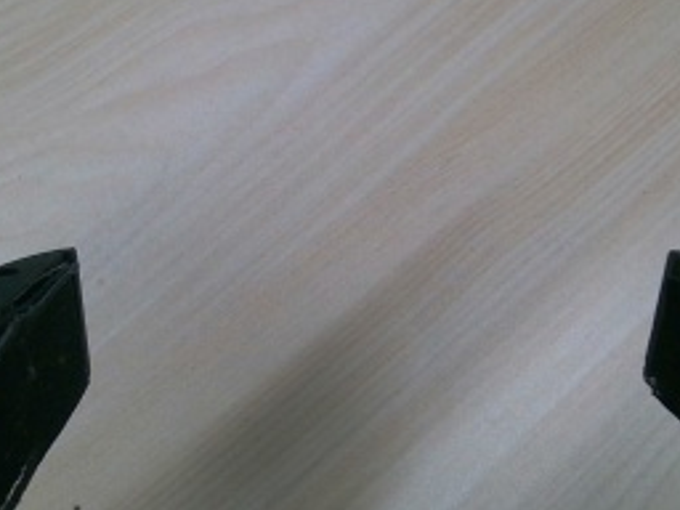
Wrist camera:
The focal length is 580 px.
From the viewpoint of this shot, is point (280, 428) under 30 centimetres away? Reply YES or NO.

YES.

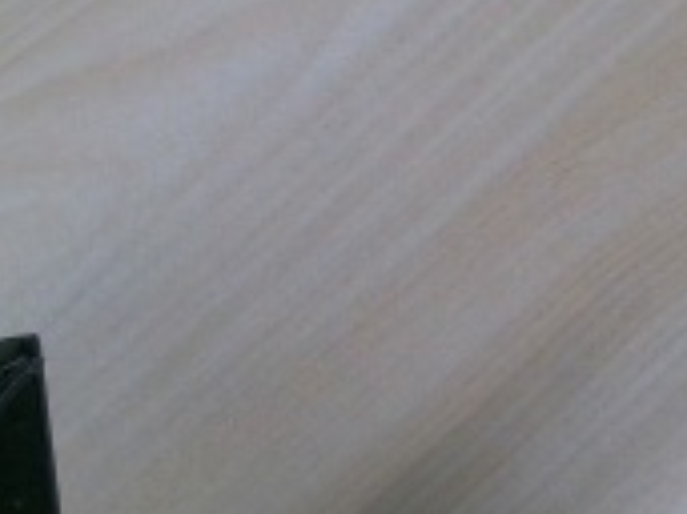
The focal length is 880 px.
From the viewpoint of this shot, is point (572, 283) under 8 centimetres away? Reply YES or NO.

NO.

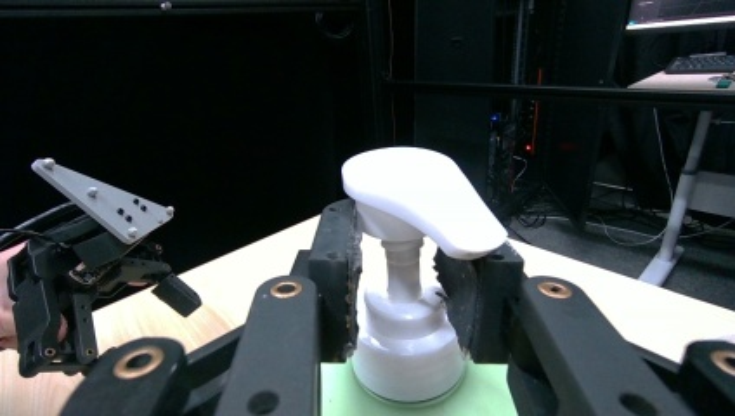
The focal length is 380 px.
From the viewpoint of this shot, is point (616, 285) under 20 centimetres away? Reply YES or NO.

NO.

